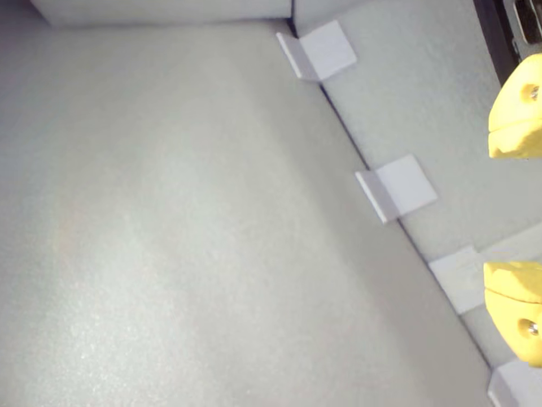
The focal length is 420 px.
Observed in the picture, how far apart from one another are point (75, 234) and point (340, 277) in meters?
0.255

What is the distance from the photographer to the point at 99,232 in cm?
36.4

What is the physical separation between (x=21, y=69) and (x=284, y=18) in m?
0.365

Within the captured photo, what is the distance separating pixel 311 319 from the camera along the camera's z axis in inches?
15.67

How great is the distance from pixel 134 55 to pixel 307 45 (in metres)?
0.267

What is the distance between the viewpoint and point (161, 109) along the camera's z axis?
17.45 inches

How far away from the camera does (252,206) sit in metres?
0.429

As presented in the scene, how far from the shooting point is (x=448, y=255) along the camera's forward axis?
0.553 meters

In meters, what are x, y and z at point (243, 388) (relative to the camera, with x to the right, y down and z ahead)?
(-0.023, 0.155, 0.349)

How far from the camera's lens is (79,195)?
14.65 inches

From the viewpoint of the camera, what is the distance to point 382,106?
60.3cm

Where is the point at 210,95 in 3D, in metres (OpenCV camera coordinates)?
(-0.069, -0.123, 0.477)

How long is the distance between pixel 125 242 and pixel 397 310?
29.0cm

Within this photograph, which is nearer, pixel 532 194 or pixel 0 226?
pixel 0 226

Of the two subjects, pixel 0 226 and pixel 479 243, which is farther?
pixel 479 243

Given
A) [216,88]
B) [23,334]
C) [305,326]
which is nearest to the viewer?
[23,334]

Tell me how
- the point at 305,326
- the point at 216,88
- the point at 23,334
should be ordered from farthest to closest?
the point at 216,88, the point at 305,326, the point at 23,334

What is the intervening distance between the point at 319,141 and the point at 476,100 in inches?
9.40

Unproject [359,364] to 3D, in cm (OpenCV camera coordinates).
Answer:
(8.4, 15.3, 39.7)

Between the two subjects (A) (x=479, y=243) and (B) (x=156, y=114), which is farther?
(A) (x=479, y=243)

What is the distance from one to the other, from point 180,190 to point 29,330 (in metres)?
0.172

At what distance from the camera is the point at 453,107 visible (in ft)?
1.947

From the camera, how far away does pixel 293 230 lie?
434 mm
